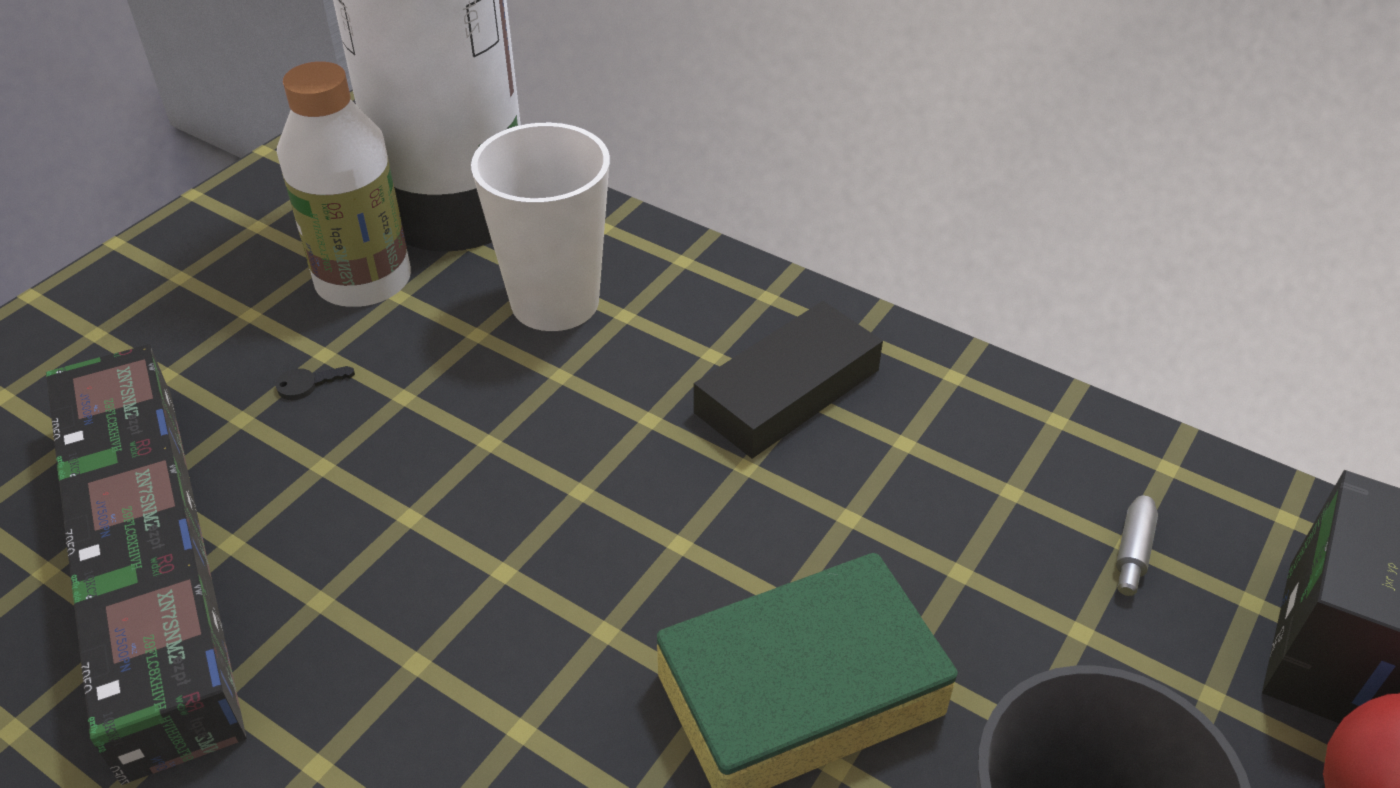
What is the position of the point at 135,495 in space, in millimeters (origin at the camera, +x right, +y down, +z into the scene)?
(-243, 44, 532)

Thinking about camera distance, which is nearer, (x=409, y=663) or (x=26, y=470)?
(x=409, y=663)

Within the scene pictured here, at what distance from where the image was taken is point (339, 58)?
1.551m

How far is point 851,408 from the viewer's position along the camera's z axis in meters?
0.622

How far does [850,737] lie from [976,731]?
5.7 centimetres

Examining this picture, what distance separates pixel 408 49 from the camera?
24.32 inches

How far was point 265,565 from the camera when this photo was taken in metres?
0.551

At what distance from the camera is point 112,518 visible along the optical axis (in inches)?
20.58

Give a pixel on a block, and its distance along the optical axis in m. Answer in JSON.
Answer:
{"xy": [786, 378], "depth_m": 0.607}

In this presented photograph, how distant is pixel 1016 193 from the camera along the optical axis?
70.11 inches

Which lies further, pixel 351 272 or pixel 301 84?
pixel 351 272

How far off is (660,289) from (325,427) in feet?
0.639

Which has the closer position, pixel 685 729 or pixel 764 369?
pixel 685 729

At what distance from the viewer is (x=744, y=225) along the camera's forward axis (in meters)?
1.724

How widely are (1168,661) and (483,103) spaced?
0.432 metres

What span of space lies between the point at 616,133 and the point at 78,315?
50.55 inches

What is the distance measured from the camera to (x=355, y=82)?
0.652 meters

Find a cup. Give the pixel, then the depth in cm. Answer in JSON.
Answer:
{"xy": [550, 229], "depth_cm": 60.4}

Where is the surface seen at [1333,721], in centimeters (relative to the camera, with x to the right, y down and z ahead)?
(25.6, 13.2, 49.9)
